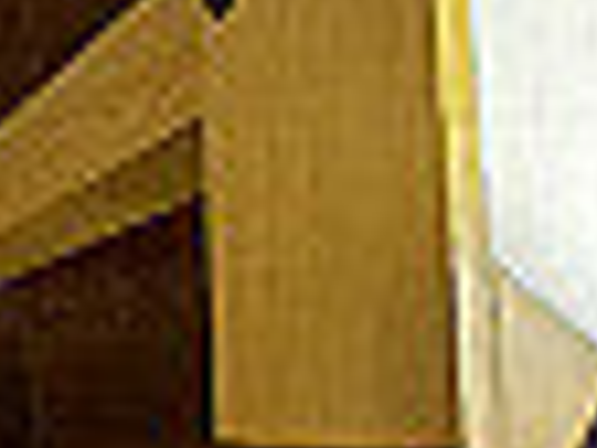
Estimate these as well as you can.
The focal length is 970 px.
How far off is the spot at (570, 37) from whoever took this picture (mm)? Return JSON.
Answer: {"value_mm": 307}
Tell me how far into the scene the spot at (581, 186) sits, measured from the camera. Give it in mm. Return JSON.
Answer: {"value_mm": 299}
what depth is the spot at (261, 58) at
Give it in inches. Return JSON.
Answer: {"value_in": 13.2}
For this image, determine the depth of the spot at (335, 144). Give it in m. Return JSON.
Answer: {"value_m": 0.291}
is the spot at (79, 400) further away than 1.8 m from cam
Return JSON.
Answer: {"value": false}
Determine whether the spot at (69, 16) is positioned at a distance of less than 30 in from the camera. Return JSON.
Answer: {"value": false}
